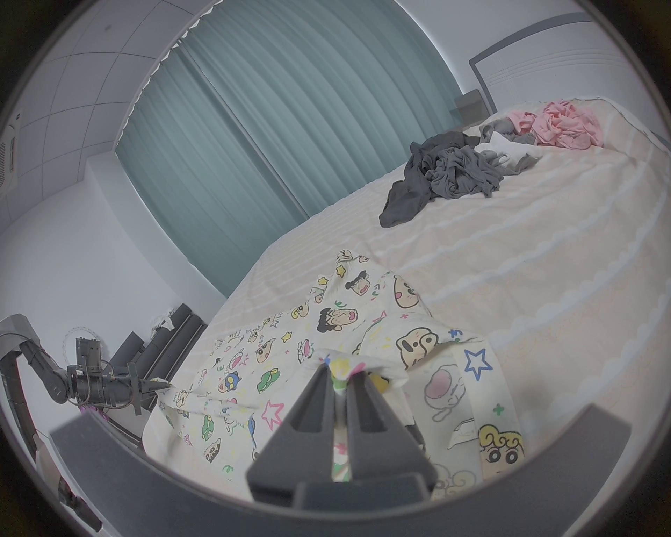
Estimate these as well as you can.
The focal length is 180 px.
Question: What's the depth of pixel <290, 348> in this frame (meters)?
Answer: 0.281

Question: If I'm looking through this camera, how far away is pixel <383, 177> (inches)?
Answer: 39.8

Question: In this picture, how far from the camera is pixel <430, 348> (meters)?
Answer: 0.133

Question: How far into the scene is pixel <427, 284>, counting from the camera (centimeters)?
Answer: 22.1

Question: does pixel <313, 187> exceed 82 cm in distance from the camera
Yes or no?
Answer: yes

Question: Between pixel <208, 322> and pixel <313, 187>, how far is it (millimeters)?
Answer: 1954

